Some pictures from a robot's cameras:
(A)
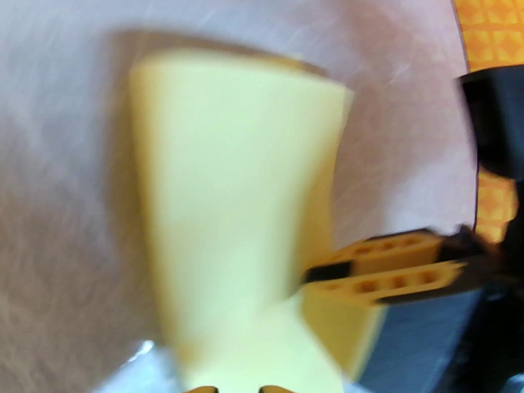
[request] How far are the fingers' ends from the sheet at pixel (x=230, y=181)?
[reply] 6.6 cm
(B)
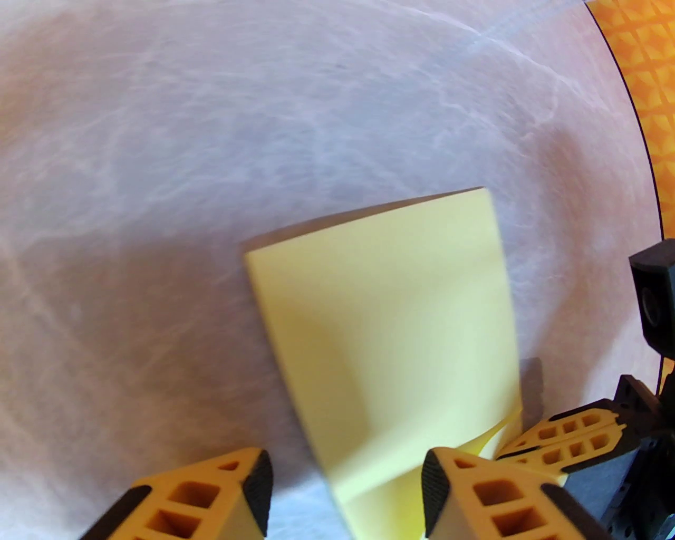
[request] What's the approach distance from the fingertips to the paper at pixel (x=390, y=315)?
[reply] 3.2 cm
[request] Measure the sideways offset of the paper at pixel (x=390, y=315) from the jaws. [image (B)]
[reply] 2.4 cm right
